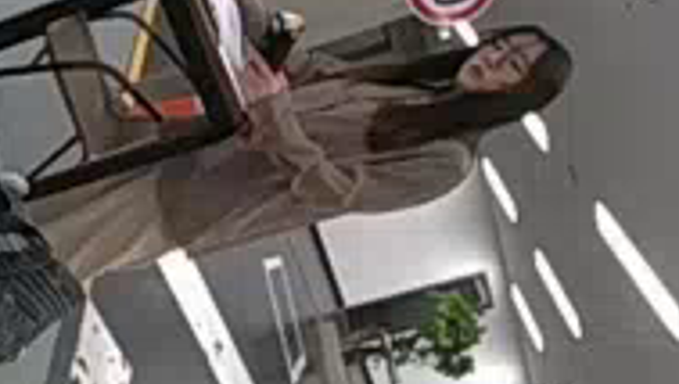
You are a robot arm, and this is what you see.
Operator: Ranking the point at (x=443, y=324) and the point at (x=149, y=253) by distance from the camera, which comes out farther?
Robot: Looks like the point at (x=443, y=324).
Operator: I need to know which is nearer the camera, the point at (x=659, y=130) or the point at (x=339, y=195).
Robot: the point at (x=339, y=195)
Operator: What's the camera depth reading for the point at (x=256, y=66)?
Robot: Its depth is about 1.45 metres.
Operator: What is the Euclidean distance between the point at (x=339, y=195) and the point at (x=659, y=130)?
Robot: Just about 3.69 metres.
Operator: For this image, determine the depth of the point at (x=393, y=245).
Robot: 9.91 metres, roughly.
